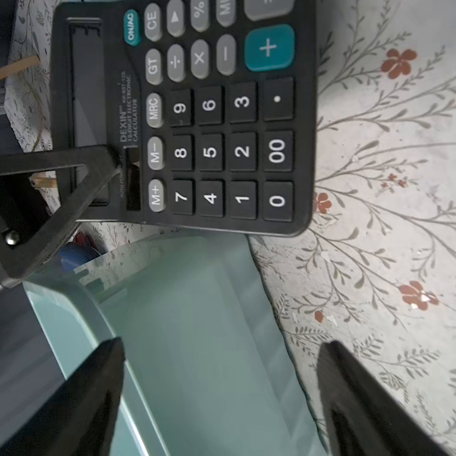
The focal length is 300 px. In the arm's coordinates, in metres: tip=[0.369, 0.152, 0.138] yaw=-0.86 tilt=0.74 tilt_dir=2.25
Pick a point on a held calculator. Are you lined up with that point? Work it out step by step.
Held calculator: at (202, 112)
Going straight down, the gripper lands at: (369, 205)
Offset right in the picture ≈ -0.064 m
Offset up in the picture ≈ 0.055 m
Picture right, in the arm's axes = (cos(yaw), sin(yaw)) = (cos(-0.86), sin(-0.86)) = (0.652, -0.758)
Picture up, in the arm's axes = (-sin(yaw), cos(yaw)) = (0.758, 0.652)
Move = offset right × picture right + offset up × picture up = -0.064 × (0.652, -0.758) + 0.055 × (0.758, 0.652) = (0.000, 0.084) m
Goal = tip + move = (0.369, 0.152) + (0.000, 0.084) = (0.369, 0.236) m
Distance to move = √(0.000² + 0.084²) = 0.084 m
Lined up (within 0.02 m)? 0.084 ≥ 0.02, so no
